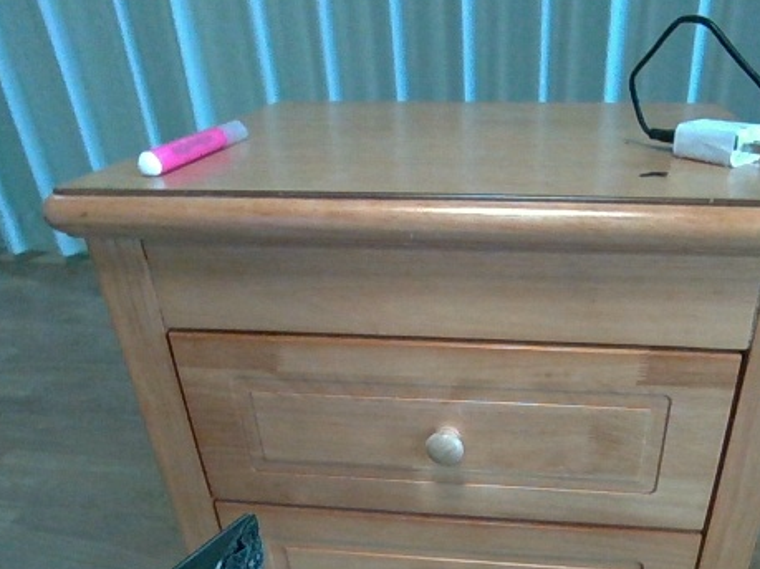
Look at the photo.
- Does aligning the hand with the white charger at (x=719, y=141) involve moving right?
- yes
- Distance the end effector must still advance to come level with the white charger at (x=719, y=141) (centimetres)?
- around 36.2 cm
